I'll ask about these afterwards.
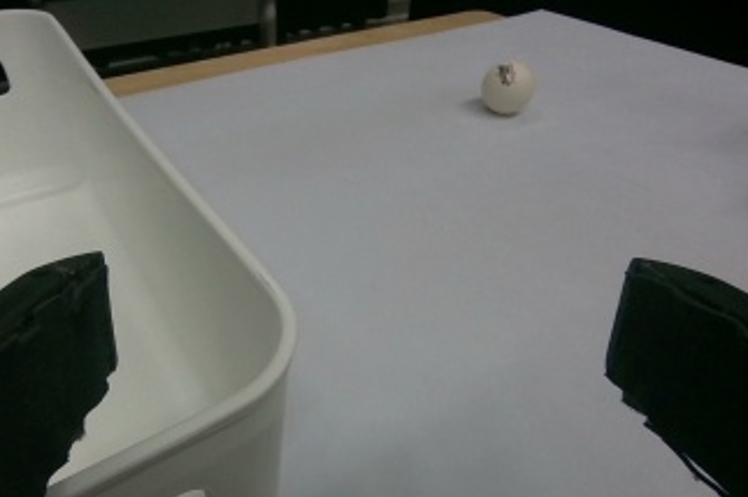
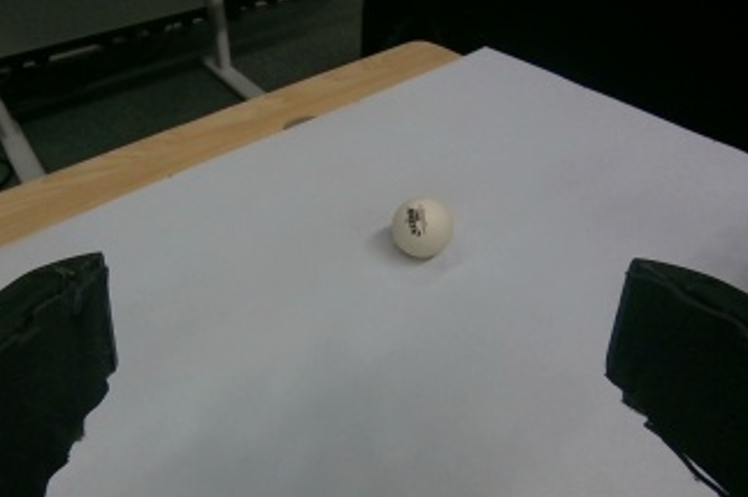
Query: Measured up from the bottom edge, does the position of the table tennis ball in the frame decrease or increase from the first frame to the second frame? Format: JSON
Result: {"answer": "decrease"}
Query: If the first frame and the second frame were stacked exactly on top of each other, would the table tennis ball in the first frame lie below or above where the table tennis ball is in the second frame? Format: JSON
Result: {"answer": "above"}
